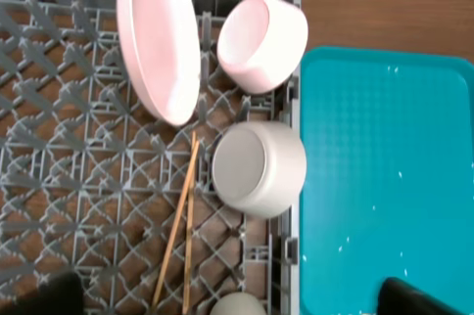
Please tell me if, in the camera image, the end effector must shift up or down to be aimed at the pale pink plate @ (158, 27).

That's a move up.

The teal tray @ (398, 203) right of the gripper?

Yep

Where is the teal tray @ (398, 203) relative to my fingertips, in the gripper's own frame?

Move 24.6 cm right, 17.1 cm down and 33.5 cm forward.

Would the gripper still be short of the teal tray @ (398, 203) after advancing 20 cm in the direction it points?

Yep

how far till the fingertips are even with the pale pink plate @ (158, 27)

Roughly 32.4 cm ahead of the tips.

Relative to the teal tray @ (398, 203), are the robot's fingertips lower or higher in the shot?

In the shot, the robot's fingertips appear lower than the teal tray @ (398, 203).

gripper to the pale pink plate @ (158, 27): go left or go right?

Left!

